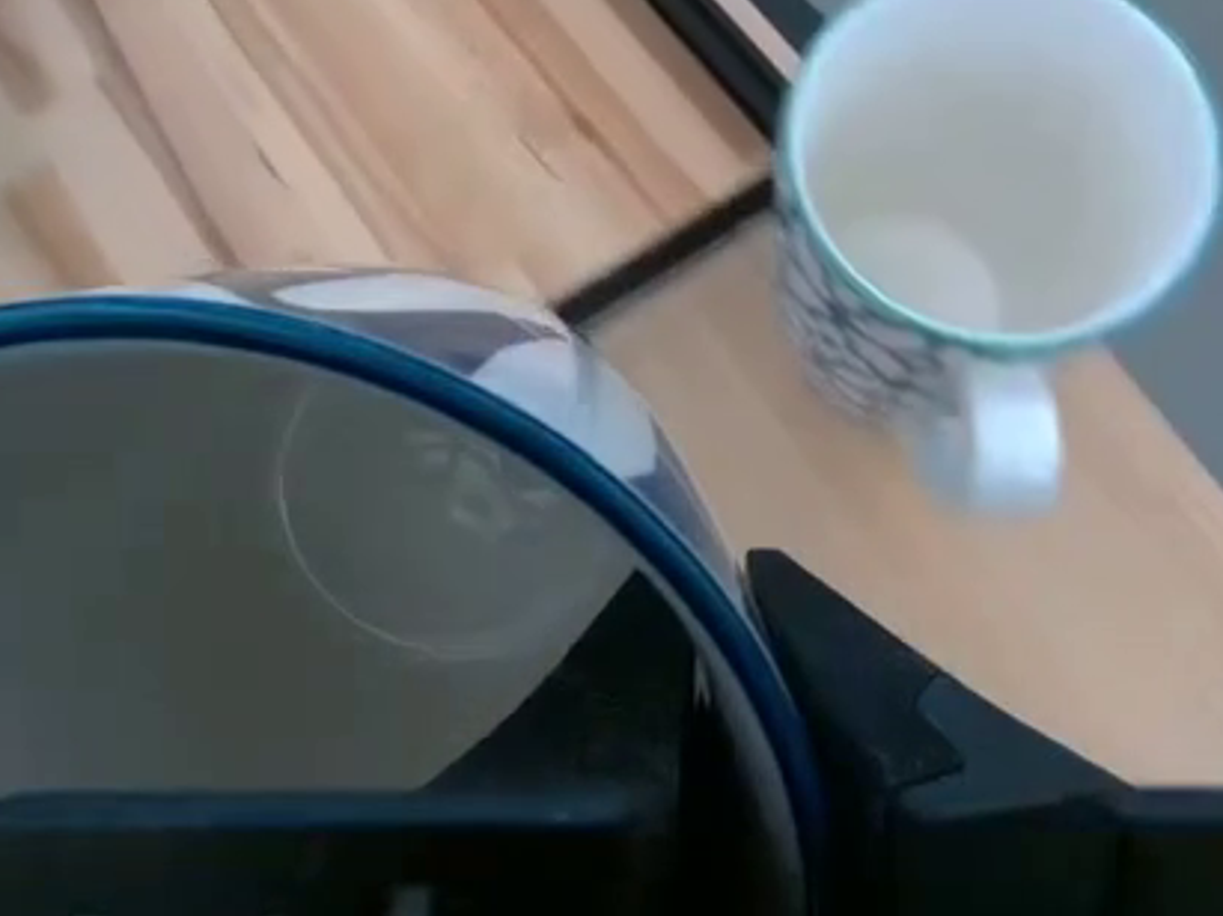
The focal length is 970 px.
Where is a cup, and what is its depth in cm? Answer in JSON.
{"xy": [1001, 132], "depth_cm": 22.7}
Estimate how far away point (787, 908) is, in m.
0.08
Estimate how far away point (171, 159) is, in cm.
48.7
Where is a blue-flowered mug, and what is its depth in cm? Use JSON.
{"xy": [200, 533], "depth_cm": 13.1}
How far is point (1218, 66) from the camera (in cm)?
132.0
